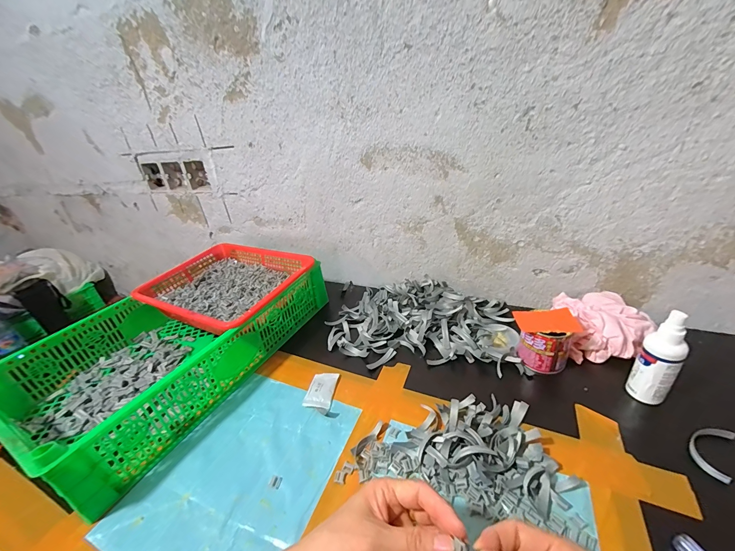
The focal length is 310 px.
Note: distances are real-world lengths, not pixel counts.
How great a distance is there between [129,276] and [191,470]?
106.9 centimetres

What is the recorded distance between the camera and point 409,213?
23.92 inches

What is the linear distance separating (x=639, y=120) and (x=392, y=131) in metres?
0.346

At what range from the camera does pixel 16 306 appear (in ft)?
3.251

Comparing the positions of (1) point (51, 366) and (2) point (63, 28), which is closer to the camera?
(1) point (51, 366)

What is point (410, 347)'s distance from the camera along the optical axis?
529 mm

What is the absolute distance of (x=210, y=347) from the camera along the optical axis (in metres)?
0.438

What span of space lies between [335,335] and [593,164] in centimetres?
49.0

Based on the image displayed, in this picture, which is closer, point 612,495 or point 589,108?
point 612,495

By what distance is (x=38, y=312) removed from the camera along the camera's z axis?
1.029 meters

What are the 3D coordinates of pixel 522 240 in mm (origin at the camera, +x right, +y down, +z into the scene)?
(272, -62, 547)

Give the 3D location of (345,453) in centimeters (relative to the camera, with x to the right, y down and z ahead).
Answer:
(-2.7, 21.7, 38.1)

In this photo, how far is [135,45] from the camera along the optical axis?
670mm

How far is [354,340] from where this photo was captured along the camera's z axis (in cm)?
56.9

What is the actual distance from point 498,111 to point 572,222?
0.212 metres

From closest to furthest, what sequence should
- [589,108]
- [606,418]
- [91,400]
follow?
1. [606,418]
2. [589,108]
3. [91,400]

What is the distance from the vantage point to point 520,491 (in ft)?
1.062

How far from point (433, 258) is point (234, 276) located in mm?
429

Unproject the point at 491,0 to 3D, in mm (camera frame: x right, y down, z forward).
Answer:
(165, -367, 416)

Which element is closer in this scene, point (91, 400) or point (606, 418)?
point (606, 418)

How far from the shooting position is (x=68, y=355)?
1.699 ft

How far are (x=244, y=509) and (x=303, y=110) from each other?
623mm

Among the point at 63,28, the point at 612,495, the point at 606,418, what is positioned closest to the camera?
the point at 612,495
